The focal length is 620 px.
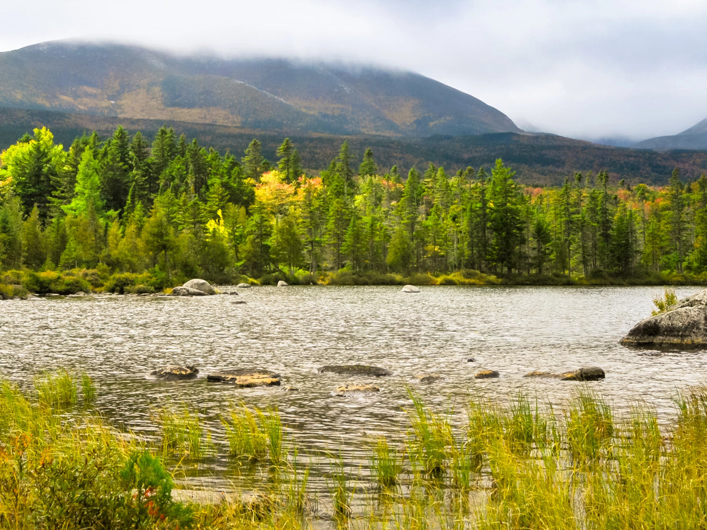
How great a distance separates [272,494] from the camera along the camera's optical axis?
730cm

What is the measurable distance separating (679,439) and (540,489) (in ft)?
11.0

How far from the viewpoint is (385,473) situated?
824 centimetres

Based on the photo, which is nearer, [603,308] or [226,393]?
[226,393]

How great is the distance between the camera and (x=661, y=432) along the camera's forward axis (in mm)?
10317

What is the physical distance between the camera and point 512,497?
7.02m

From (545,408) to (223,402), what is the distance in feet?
23.1

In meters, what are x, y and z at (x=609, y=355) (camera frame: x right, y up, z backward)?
(8.82, -3.14, -20.54)

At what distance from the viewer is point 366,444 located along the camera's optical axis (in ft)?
34.0

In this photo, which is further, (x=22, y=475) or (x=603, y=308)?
(x=603, y=308)

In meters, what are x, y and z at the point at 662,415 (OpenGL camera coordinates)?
(6.08, -2.97, -11.64)

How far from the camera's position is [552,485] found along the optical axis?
6786 millimetres

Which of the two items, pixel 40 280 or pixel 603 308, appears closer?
pixel 603 308

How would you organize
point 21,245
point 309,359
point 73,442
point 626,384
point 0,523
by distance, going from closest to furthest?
1. point 0,523
2. point 73,442
3. point 626,384
4. point 309,359
5. point 21,245

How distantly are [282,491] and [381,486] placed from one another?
1250 millimetres

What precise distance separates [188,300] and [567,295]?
36197 mm

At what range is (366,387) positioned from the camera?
15401mm

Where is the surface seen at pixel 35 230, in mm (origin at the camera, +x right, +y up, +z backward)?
(-40009, 4413, -83854)

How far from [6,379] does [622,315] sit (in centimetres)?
3248

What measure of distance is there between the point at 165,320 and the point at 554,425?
29.8 metres

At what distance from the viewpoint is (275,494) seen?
7678 mm

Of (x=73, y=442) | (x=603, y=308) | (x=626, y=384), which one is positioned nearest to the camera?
(x=73, y=442)

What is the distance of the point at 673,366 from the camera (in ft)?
58.9
